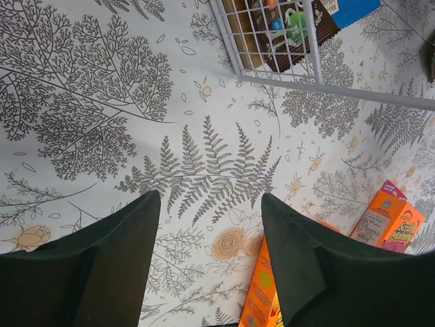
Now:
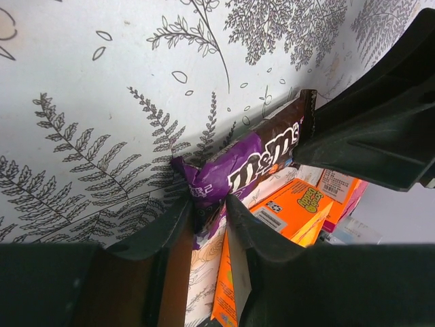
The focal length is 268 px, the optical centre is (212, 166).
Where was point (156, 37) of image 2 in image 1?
[251, 104]
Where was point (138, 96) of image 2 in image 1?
[238, 126]
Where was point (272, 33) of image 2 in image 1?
[306, 114]
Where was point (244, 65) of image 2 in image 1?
[289, 126]
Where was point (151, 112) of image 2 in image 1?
[241, 135]
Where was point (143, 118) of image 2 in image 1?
[237, 137]
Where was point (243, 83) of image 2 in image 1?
[288, 135]
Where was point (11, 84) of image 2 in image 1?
[202, 109]
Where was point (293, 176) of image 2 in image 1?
[321, 219]
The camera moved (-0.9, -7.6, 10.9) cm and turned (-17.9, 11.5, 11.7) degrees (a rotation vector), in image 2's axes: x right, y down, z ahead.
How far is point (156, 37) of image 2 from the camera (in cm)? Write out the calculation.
Match in image 1: (251, 104)
Lens distortion: small
Corrected for the turn = (251, 104) rotated by (17.9, -11.5, -11.7) degrees = (174, 4)
Parallax in y = 4 − 37 = -33 px
Pixels from centre = 4 − 166 = -162 px
Depth = (focal length × move down − pixels from centre × move ahead) / parallax = (268 × (-7.6) − (-162) × 10.9) / (-33) = (-2036.8 − (-1765.8)) / (-33) = -271 / (-33) = 8.2 cm
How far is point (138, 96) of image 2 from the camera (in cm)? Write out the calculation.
Match in image 1: (238, 126)
Lens distortion: small
Corrected for the turn = (238, 126) rotated by (17.9, -11.5, -11.7) degrees = (165, 34)
Parallax in y = 34 − 96 = -62 px
Pixels from centre = 34 − 166 = -132 px
Depth = (focal length × move down − pixels from centre × move ahead) / parallax = (268 × (-7.6) − (-132) × 10.9) / (-62) = (-2036.8 − (-1438.8)) / (-62) = -598 / (-62) = 9.6 cm
